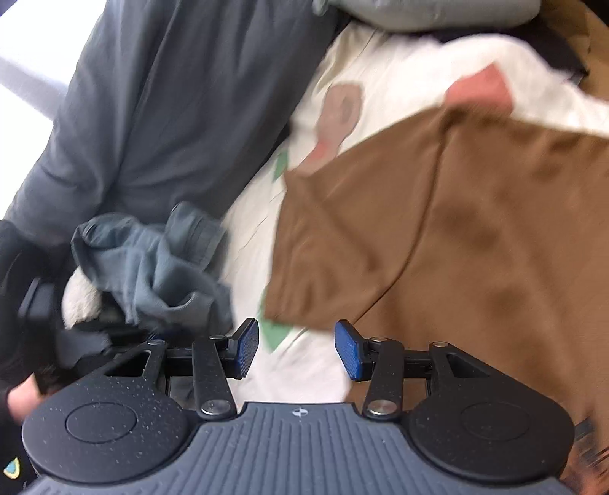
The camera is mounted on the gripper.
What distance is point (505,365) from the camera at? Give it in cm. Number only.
12.5
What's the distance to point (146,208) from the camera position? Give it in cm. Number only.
42.9
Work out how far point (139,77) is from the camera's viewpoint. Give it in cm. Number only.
29.6
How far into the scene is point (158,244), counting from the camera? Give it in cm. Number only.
36.5
